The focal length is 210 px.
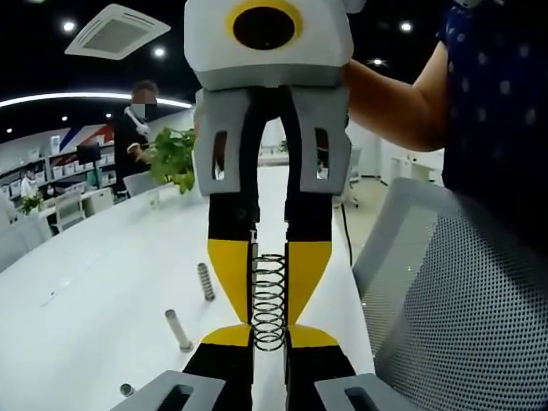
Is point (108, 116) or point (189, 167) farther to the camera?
point (108, 116)

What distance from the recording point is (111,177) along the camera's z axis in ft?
11.536

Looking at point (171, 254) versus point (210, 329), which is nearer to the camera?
point (210, 329)

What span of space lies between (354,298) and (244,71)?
0.286 metres

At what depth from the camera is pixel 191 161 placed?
0.730m

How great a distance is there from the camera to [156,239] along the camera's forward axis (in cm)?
48.9

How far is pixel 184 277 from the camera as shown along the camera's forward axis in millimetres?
326

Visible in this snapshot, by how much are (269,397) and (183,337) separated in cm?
10.9

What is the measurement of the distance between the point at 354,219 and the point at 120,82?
470.6cm

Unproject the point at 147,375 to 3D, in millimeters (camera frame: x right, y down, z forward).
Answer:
(-136, 175, 137)

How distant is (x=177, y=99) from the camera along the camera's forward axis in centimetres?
427.2

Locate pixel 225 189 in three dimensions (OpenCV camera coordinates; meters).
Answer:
(-0.024, -0.008, 0.101)

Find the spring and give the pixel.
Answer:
[269, 300]

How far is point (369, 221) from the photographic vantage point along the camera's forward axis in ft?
8.918

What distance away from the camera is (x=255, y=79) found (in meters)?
0.096

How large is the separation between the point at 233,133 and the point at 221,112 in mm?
15

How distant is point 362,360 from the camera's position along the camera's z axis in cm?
15.9

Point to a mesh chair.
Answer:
[478, 308]

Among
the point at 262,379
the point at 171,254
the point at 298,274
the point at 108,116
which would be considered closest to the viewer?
the point at 298,274
